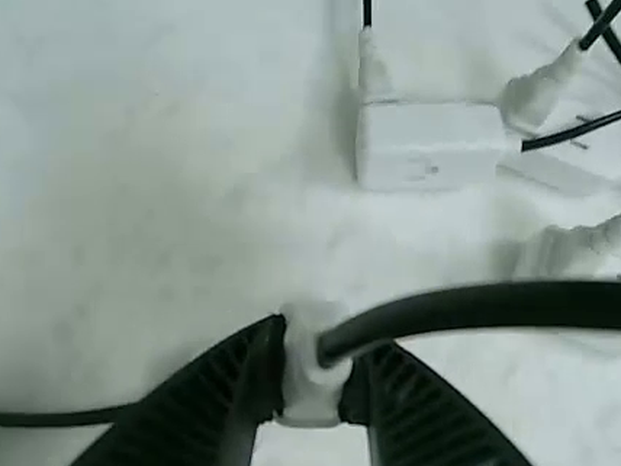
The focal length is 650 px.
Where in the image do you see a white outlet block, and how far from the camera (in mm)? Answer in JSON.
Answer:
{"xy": [428, 144], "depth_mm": 216}

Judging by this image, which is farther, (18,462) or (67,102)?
(67,102)

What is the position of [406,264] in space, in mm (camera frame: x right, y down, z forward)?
(35, 11, 232)

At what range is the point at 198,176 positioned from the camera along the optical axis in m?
0.23

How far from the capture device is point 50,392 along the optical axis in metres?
0.20

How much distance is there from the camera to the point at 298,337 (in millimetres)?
123

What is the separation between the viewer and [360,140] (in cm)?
22.2

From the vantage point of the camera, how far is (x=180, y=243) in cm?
22.5

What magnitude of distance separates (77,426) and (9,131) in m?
0.10

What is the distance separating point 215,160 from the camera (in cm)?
23.8

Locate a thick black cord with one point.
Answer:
(559, 308)

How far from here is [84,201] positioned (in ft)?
0.74

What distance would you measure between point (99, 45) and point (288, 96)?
7.2cm

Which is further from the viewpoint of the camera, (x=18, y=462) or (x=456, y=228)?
(x=456, y=228)

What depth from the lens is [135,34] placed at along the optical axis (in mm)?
254

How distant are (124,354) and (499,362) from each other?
0.12 meters

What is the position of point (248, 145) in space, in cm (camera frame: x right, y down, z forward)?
(-2.3, -3.2, 24.2)

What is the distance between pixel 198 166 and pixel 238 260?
1.51 inches

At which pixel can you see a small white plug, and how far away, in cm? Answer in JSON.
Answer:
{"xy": [305, 395], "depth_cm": 12.7}

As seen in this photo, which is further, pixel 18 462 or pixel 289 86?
pixel 289 86
